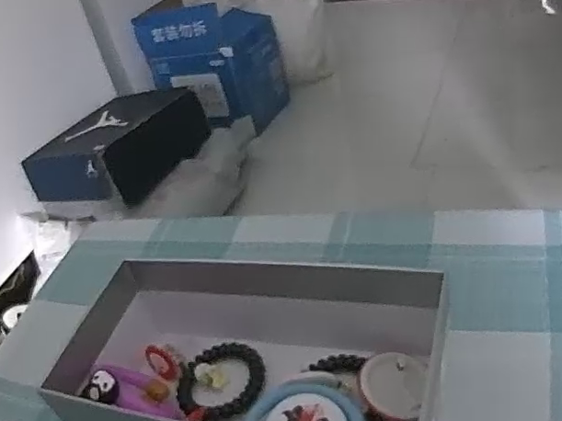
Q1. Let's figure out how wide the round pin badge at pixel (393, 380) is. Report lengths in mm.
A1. 33mm

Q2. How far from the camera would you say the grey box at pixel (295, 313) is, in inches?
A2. 11.7in

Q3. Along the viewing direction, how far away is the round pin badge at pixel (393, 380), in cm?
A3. 27.2cm

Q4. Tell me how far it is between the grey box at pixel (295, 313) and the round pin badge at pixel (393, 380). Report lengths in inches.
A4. 2.5in

